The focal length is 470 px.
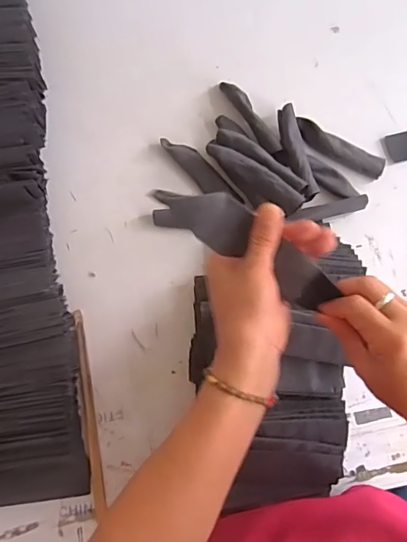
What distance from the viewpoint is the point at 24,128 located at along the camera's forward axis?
63.0 centimetres

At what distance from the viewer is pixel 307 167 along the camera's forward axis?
66.1cm

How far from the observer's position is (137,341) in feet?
2.16

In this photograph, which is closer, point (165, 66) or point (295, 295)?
point (295, 295)

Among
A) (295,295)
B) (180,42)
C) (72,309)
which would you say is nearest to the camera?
(295,295)

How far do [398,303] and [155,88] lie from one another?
2.268 feet

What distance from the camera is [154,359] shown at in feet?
2.15

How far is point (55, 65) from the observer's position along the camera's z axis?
0.86 metres

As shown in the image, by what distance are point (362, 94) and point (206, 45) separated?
0.29 metres

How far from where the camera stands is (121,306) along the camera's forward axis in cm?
66.7

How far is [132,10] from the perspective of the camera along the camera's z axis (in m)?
0.83

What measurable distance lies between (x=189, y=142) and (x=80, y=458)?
1.519ft

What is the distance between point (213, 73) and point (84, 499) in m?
0.72

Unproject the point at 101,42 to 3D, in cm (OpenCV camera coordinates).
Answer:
(-18.1, -41.1, 85.3)

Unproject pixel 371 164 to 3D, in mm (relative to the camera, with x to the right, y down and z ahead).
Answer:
(249, -159, 685)

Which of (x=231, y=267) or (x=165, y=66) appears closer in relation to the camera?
(x=231, y=267)

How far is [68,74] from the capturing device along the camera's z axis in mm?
873

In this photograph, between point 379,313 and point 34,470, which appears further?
point 34,470

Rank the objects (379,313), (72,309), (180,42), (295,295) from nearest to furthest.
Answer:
1. (379,313)
2. (295,295)
3. (72,309)
4. (180,42)

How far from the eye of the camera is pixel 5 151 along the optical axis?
24.63 inches

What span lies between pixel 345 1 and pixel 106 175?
47.1 cm

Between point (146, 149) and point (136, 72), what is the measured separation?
0.25 metres

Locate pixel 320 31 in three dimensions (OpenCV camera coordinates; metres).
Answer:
(0.193, -0.391, 0.758)
